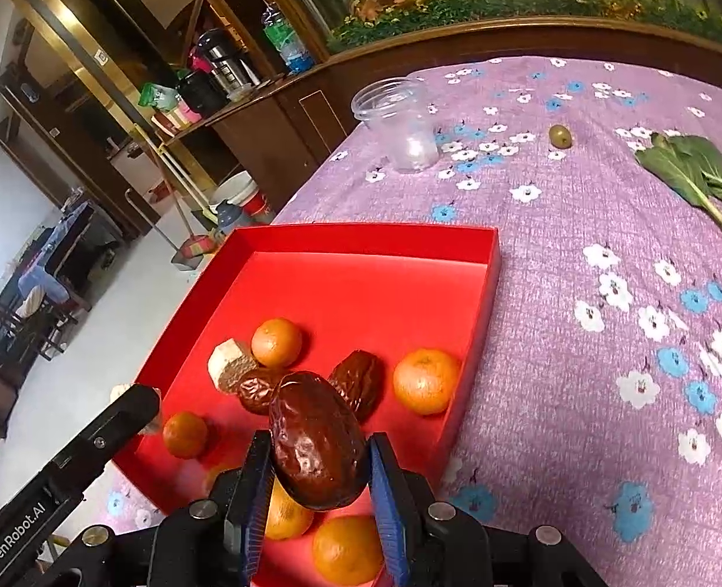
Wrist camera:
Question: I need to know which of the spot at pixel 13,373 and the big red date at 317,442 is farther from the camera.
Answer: The spot at pixel 13,373

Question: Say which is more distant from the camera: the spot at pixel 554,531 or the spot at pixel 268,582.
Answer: The spot at pixel 268,582

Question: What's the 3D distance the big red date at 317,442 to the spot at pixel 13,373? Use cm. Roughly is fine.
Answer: About 449 centimeters

